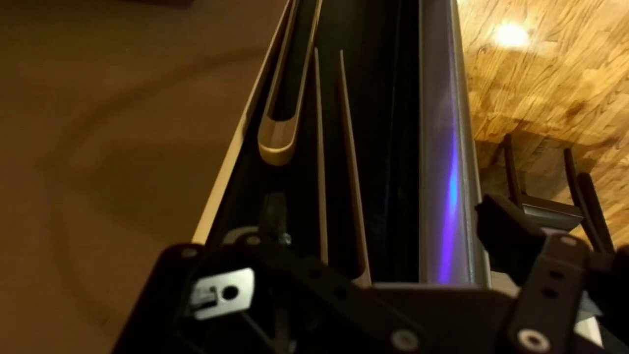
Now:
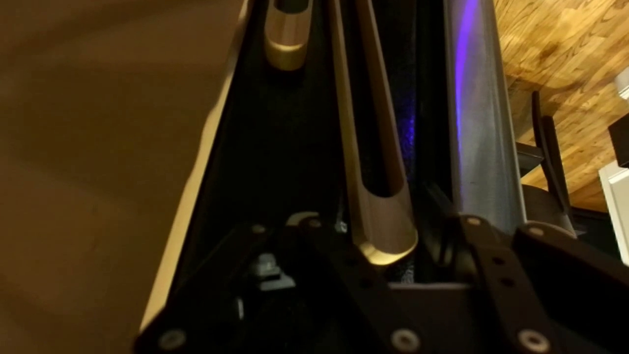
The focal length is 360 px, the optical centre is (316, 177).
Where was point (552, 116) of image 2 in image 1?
[589, 173]
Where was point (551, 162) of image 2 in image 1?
[592, 221]
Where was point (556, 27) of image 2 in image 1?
[579, 87]
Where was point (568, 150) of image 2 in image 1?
[612, 207]
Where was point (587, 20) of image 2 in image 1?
[611, 79]
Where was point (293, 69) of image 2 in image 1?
[282, 165]
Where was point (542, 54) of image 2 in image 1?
[568, 112]
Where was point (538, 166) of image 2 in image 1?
[579, 226]
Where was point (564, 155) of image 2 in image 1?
[608, 213]
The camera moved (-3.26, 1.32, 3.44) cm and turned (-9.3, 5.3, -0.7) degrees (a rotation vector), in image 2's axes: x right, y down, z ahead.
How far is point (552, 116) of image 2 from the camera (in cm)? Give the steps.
Match in image 1: (589, 173)
Lens distortion: small
Corrected for the turn = (589, 173) rotated by (9.3, -5.3, 0.7) degrees = (543, 119)
Shift in x = 543 - 552 = -9 px, too small to triangulate
Depth ≈ 229.0 cm
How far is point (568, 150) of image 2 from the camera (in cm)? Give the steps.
Match in image 1: (612, 207)
Lens distortion: small
Corrected for the turn = (612, 207) rotated by (9.3, -5.3, 0.7) degrees = (560, 152)
Shift in x = 560 - 568 = -8 px, too small to triangulate
Depth ≈ 255.7 cm
